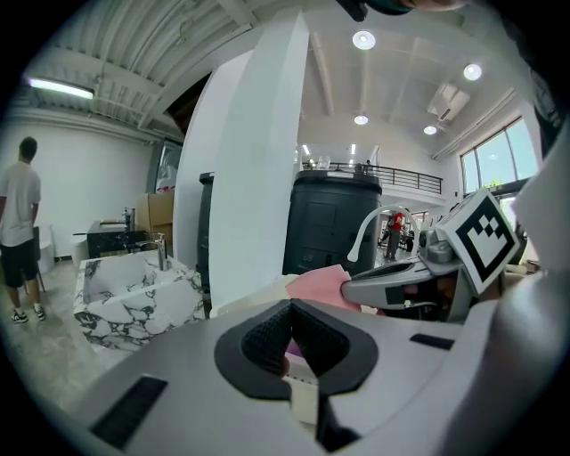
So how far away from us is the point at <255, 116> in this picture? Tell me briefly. The range from the camera to the point at <255, 116> is 14.2 inches.
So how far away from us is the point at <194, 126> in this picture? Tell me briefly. The range from the camera to the point at <194, 126> is 34.3 inches.
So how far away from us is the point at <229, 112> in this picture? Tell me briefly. The range from the camera to the point at <229, 112> is 16.0 inches.
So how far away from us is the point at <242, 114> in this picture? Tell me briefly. The range from the camera to the point at <242, 114> is 15.0 inches.
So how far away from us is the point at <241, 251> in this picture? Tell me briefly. The range from the camera to the point at <241, 251> is 16.1 inches.
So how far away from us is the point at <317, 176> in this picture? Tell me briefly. The range from the camera to the point at <317, 176> is 25.5 inches.
